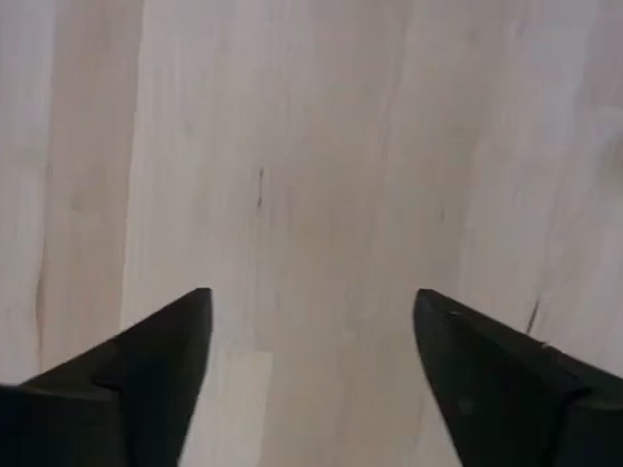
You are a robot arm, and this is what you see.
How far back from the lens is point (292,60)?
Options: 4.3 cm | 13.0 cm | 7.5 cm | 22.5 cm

22.5 cm

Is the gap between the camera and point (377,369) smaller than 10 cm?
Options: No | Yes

No

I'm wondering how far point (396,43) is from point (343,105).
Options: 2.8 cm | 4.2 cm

4.2 cm

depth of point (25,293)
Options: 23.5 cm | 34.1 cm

23.5 cm

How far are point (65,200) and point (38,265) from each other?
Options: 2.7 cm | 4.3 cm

4.3 cm

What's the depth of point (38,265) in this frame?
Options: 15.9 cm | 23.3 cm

23.3 cm

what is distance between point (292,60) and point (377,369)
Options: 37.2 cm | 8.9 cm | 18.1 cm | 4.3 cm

18.1 cm

